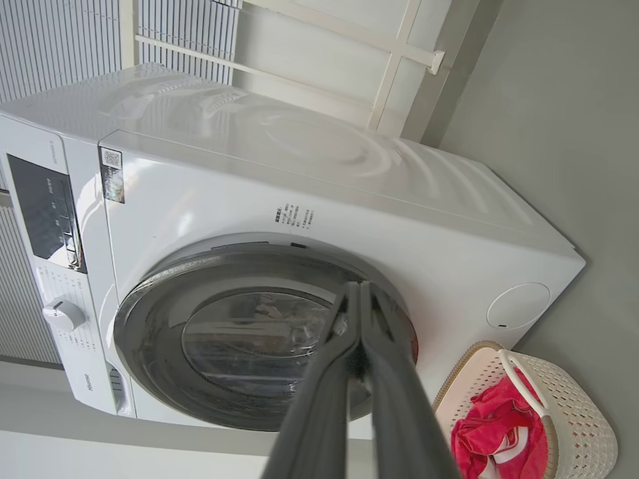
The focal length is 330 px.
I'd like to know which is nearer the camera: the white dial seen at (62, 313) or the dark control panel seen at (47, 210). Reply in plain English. The dark control panel is closest.
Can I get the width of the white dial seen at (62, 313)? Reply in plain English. I'd say 0.052 m.
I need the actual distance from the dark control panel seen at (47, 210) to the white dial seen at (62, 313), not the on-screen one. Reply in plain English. 0.169 m or so.
